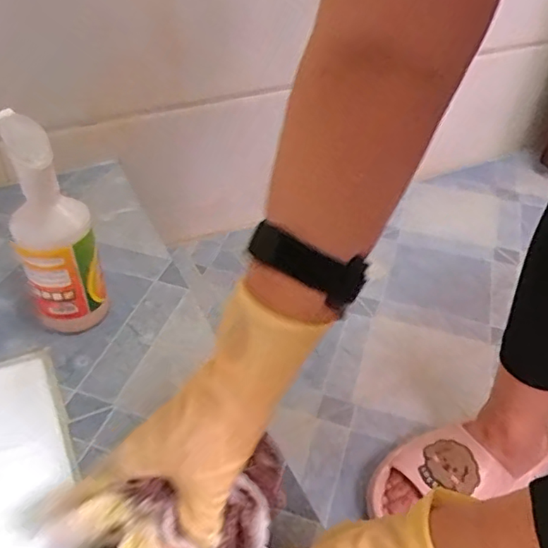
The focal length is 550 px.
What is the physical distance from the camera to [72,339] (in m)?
0.57

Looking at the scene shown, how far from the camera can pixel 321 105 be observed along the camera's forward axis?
289mm

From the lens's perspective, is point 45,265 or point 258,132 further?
point 258,132

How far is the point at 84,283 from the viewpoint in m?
0.54

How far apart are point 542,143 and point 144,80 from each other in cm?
86.9

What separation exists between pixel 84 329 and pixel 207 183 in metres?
0.41

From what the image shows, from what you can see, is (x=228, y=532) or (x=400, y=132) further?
(x=228, y=532)

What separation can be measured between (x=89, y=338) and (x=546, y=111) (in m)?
1.09

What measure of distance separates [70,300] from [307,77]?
358 millimetres

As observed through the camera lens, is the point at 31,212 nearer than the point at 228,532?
No

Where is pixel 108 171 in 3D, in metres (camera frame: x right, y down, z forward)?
(-0.246, -0.151, 0.812)

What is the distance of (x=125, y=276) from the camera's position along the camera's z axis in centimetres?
65.5

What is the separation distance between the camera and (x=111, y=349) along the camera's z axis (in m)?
0.57

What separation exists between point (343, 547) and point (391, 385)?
452 mm

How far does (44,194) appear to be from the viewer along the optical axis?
19.32 inches

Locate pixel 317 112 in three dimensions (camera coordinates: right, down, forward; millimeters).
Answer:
(22, -84, 291)

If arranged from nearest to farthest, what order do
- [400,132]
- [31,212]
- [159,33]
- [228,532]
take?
[400,132], [228,532], [31,212], [159,33]

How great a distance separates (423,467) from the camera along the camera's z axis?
60.1cm

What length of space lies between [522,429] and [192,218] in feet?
1.93

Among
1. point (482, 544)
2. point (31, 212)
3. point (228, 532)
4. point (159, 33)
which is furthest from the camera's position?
point (159, 33)

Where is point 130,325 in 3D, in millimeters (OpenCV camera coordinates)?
(-156, 56, 591)

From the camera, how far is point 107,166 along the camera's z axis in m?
0.81

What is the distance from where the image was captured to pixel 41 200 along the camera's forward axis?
19.46 inches
